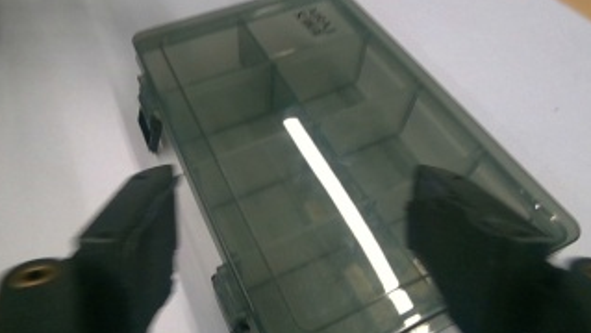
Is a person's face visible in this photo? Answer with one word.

No

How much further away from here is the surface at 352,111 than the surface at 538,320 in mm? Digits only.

132

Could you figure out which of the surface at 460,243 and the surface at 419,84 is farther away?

surface at 419,84

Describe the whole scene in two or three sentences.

A see-through grey-green plastic box with divided compartments lies on a pale surface, with a bright streak of reflected light across its lid. Dark, blurry gripper fingers reach in from the lower left and lower right.

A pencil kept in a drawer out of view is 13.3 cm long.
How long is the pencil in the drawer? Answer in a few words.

13.3 cm

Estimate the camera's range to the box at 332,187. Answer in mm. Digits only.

178

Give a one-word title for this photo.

Organizer

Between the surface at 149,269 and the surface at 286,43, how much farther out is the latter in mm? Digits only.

156

